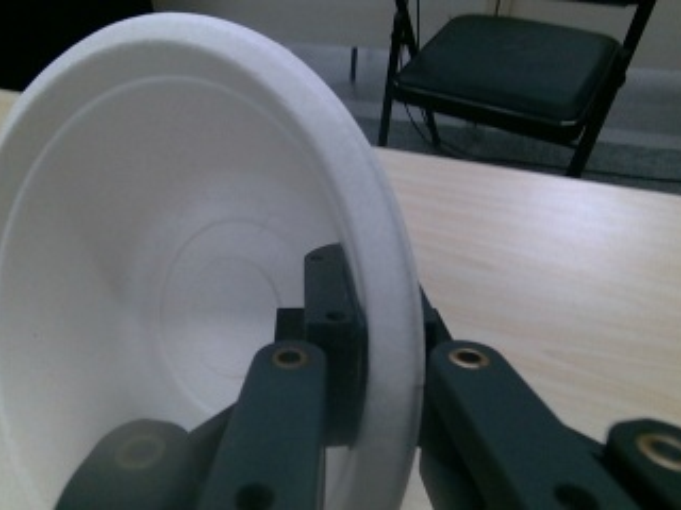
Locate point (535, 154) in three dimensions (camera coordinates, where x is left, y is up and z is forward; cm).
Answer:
(-60.3, 31.5, 148.0)

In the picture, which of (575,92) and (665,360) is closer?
(665,360)

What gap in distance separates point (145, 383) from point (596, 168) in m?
1.523

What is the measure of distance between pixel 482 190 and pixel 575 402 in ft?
0.601

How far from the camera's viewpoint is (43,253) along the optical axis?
166mm

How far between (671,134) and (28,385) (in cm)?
180.9

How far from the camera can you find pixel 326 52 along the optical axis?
2098 mm

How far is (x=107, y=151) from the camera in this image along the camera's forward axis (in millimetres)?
158

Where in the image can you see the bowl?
(177,264)

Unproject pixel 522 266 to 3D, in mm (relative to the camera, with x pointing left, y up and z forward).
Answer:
(-126, -8, 332)

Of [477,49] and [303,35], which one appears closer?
[477,49]

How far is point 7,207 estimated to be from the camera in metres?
0.158

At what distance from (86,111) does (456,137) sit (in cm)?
152.1

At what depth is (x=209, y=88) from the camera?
124mm

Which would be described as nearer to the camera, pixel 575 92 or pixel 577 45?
pixel 575 92

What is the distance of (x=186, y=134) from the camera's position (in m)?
0.148

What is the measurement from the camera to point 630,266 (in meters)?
0.329

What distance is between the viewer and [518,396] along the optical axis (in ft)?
0.208
